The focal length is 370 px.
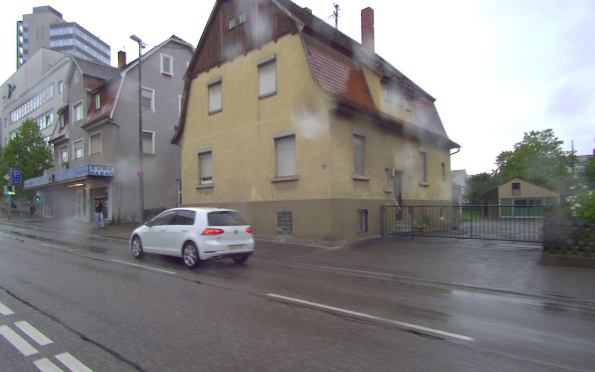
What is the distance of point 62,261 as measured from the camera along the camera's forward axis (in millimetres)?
9742

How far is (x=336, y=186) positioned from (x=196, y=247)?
18.5 ft

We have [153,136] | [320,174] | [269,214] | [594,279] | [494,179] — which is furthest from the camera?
[494,179]

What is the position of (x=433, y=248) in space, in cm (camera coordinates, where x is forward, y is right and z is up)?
(1142, 413, -186)

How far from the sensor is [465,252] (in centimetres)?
1046

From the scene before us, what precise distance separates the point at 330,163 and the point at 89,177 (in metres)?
16.7

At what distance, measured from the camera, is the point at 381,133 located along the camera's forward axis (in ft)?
49.7

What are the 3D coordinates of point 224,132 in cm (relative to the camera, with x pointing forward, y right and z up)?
(1569, -316, 225)

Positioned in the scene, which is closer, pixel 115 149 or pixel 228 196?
pixel 228 196

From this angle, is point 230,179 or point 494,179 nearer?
point 230,179

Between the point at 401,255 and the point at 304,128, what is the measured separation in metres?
5.28

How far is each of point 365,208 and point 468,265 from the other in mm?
5087

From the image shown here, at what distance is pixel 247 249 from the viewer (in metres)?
8.08

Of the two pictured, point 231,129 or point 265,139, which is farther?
point 231,129

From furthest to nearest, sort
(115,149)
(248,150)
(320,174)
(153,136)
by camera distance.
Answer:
(153,136)
(115,149)
(248,150)
(320,174)

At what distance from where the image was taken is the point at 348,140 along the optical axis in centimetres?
1321

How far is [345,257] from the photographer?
1053cm

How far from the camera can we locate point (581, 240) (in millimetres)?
8142

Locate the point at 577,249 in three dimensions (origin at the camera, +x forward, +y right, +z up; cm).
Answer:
(826, 603, -134)

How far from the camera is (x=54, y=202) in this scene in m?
32.9

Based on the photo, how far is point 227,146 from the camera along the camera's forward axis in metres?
15.5

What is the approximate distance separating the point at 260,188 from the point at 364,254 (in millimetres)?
5095

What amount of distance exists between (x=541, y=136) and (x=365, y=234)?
219ft
